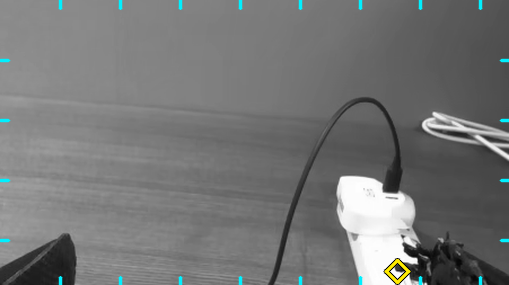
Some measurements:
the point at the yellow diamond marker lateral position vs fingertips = Right by 121 mm
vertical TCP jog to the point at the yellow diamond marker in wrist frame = Down by 170 mm
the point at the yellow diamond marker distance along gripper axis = 157 mm
